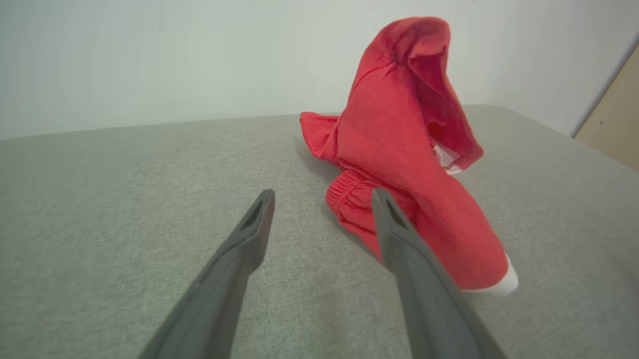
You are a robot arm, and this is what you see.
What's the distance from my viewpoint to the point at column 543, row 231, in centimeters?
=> Approximately 22.7 cm.
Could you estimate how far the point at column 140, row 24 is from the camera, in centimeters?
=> Approximately 39.9 cm.
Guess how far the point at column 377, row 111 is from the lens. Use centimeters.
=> The point at column 377, row 111 sits about 18.6 cm away.
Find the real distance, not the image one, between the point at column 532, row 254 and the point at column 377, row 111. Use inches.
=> I'd say 7.2 in.
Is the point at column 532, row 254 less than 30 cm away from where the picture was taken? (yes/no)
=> yes
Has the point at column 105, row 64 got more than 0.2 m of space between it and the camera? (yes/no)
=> yes
